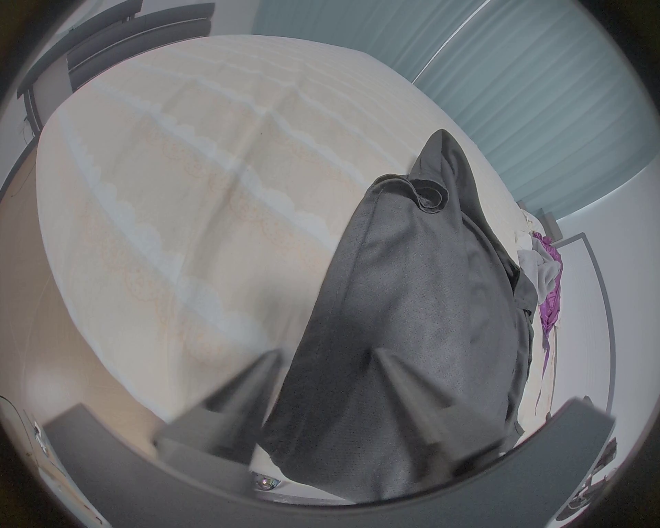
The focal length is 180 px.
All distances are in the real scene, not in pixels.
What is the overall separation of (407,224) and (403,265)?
0.04 metres

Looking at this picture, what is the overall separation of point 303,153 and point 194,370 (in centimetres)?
17.1

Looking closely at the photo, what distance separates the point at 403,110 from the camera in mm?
309

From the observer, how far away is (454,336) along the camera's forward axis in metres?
0.12

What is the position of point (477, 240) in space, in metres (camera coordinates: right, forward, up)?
(0.222, 0.218, 0.035)

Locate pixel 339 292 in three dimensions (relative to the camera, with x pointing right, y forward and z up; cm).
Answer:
(0.6, 10.6, -1.7)

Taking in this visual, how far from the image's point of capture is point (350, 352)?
0.10 metres

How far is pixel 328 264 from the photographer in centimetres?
11.6

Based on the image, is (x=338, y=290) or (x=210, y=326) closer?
(x=210, y=326)

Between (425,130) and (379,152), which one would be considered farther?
(425,130)

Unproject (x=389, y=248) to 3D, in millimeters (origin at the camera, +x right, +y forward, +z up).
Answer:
(46, 131, 12)

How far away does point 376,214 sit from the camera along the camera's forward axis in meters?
0.14

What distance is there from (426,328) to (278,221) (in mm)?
127

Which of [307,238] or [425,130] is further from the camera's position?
[425,130]

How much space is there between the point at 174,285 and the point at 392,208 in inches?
6.51

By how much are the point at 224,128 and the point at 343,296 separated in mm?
166

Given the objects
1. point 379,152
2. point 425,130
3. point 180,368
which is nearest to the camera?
point 180,368

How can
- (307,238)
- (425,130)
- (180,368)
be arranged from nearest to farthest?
(180,368) < (307,238) < (425,130)

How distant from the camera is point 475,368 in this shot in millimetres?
139

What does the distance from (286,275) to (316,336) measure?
0.04 m

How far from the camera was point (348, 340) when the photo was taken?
102 millimetres

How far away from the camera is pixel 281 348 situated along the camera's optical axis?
9.0cm

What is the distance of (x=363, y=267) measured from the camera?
12.0 centimetres
